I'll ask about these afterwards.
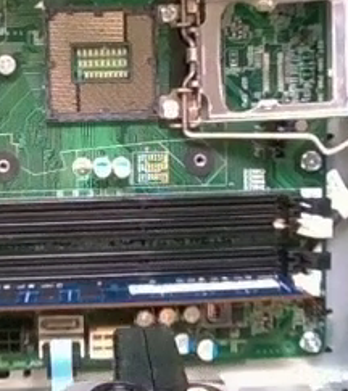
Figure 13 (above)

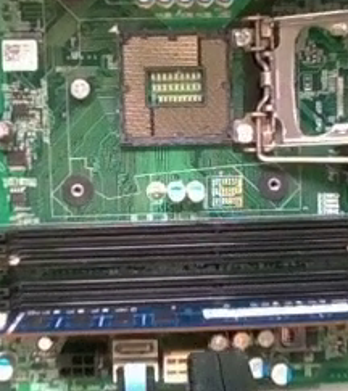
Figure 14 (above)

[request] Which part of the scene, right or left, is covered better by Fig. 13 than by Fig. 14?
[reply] right
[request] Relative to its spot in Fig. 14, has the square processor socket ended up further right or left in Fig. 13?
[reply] left
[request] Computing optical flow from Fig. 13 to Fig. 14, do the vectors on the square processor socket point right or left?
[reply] right
